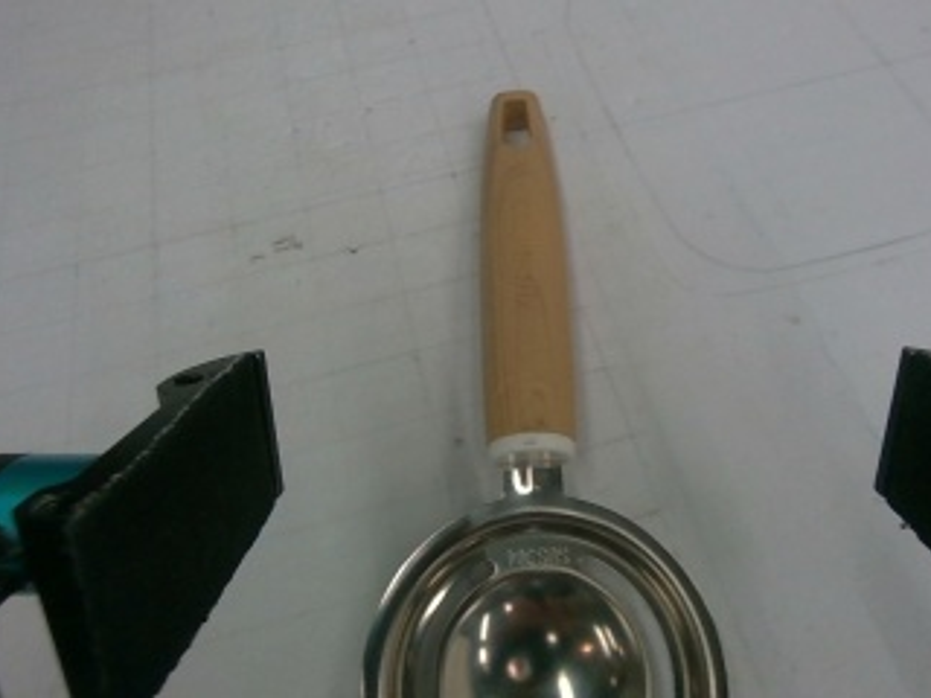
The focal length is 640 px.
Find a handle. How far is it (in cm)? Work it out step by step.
Location: (528, 330)
Edges: (484, 277), (565, 277)
Apparent size = 565 - 484 = 81 px
Actual size ≈ 2.1 cm
Depth = focal length × actual size / apparent size = 640 × 2.1 / 81 = 16.6 cm
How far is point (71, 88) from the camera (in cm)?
22.6
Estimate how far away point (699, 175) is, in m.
0.196
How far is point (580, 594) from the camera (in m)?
0.132
